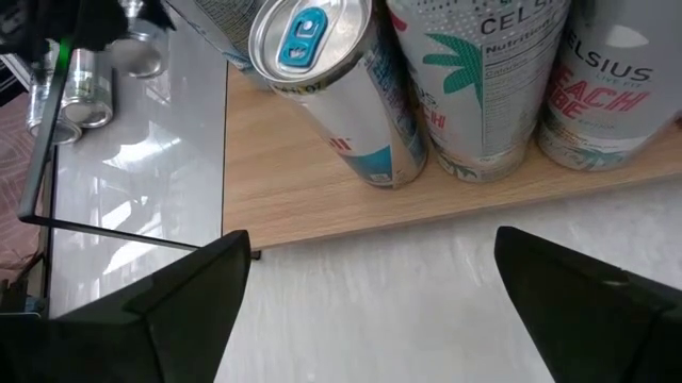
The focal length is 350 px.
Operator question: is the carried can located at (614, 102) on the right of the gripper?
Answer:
yes
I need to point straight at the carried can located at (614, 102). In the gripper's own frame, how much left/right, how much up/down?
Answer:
right: 96 mm; up: 42 mm
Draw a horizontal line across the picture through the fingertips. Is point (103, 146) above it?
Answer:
yes
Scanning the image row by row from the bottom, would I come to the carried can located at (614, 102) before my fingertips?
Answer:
no
